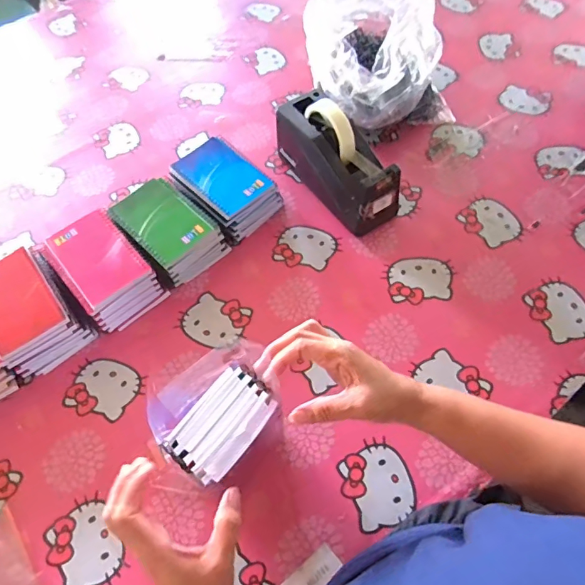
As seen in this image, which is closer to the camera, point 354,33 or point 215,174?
point 215,174

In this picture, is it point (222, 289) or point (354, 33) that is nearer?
point (222, 289)

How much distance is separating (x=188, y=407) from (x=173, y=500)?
0.486ft

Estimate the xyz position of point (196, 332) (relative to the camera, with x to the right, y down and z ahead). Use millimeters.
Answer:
(-123, 51, 551)

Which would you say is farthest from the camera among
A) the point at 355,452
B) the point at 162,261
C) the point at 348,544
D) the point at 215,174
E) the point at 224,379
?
the point at 215,174

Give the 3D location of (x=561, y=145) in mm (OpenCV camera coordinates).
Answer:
(416, -226, 706)

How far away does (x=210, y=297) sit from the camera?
22.63 inches

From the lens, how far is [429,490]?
457 millimetres

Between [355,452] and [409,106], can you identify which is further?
[409,106]

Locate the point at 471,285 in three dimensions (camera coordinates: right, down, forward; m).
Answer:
(0.230, -0.008, 0.577)

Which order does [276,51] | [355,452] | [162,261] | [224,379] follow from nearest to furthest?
[224,379]
[355,452]
[162,261]
[276,51]

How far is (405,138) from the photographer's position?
724 mm

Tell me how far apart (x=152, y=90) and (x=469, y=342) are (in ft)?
2.241

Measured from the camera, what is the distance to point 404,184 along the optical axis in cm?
67.3

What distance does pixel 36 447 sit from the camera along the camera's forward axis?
47.8cm

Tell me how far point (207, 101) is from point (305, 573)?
731mm

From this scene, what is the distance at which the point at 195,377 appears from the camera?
0.388m

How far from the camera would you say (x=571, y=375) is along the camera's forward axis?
0.516m

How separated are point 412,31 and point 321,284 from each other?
0.393 m

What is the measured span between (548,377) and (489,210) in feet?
0.818

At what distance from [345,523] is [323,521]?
22mm

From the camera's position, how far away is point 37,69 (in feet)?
2.935

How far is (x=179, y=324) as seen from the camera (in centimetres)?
55.5
